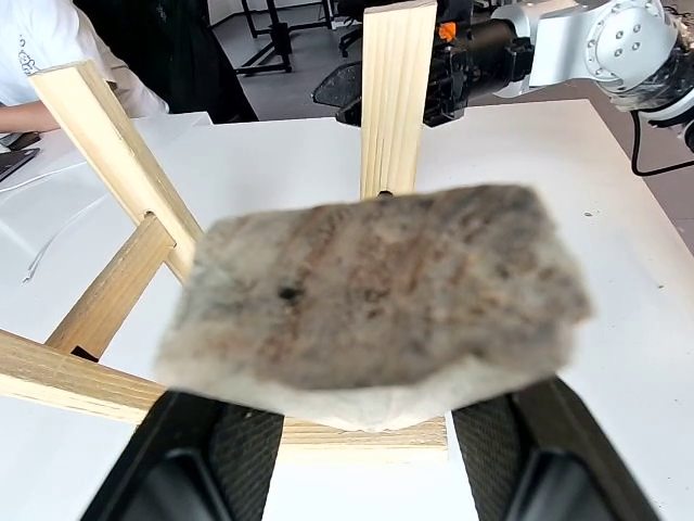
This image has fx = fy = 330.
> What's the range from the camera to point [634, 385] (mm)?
250 millimetres
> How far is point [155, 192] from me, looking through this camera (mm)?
193 millimetres
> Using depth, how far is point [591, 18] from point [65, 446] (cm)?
51.0 centimetres
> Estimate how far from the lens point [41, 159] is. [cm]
68.7 centimetres
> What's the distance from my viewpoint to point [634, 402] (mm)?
242 millimetres
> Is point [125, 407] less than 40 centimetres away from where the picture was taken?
yes
